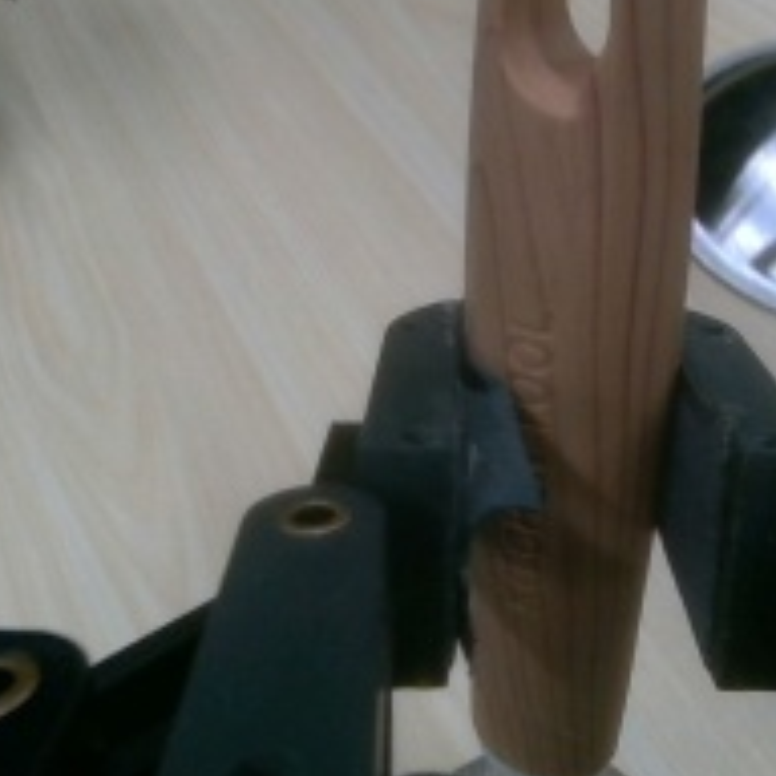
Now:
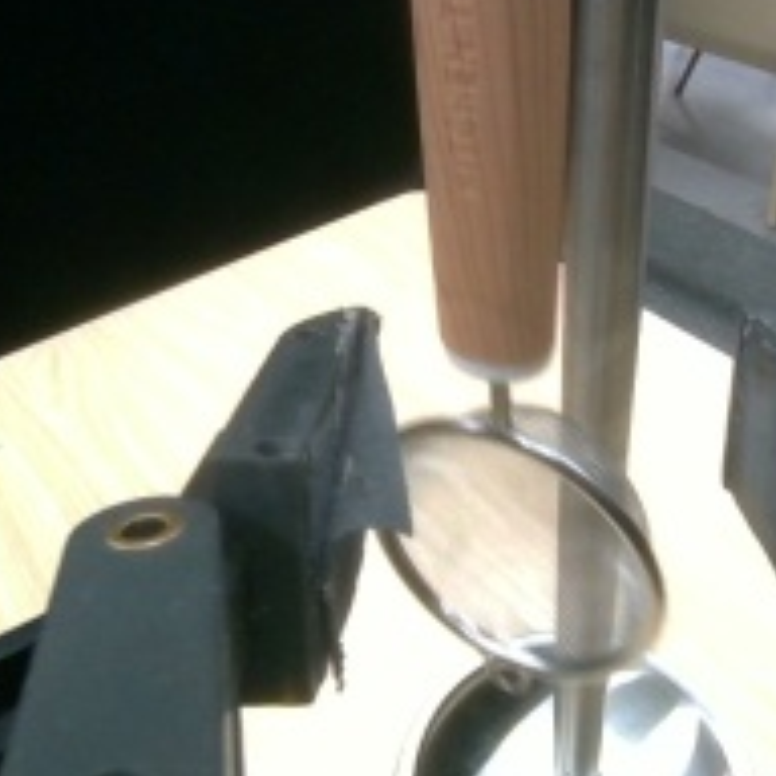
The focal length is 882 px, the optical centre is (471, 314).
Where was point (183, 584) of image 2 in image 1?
on the gripper
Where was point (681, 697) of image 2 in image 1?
out of view
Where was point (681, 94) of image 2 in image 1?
out of view
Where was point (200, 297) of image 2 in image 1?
out of view
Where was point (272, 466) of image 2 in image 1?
on the gripper
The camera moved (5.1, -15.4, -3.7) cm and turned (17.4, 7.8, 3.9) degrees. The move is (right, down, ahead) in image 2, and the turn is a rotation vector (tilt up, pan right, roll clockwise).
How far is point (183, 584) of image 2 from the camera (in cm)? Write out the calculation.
Same point in image 1: it moves with the camera, so can't triangulate
Depth by eye ≈ 6.2 cm
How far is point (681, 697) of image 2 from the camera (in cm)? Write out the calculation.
Same point in image 1: out of view, so can't triangulate
Depth by eye ≈ 37.7 cm
